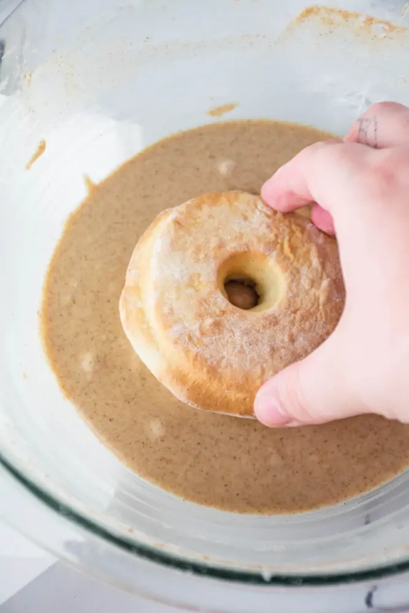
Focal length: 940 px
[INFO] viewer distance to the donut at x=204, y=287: 0.344 m
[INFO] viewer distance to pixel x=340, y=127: 0.441 m
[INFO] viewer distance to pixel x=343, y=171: 0.313 m
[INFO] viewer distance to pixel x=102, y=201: 0.406 m
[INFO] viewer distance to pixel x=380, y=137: 0.338 m
